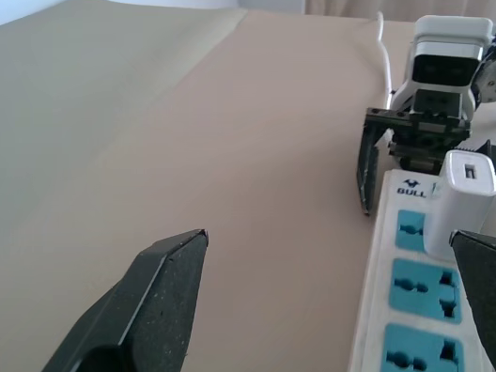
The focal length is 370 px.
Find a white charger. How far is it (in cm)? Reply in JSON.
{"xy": [465, 190], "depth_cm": 17.3}
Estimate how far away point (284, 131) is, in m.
0.37
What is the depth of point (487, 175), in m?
0.18
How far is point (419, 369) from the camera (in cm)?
16.2
